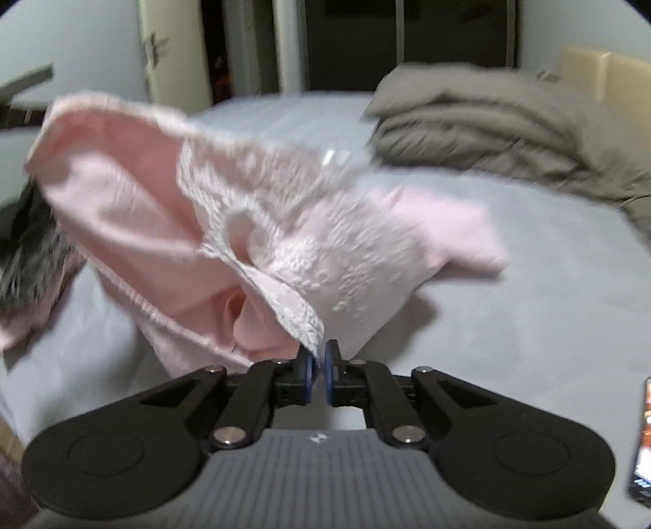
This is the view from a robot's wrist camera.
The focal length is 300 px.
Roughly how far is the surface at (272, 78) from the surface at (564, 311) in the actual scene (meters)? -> Around 4.306 m.
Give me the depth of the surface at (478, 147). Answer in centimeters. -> 55.6 cm.
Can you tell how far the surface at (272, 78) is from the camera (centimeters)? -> Roughly 349.7 cm from the viewpoint.
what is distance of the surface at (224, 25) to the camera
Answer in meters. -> It's 2.684 m away.
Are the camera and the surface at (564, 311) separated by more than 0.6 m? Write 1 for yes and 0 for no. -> 0
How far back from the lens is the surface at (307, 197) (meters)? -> 0.164 m or so.
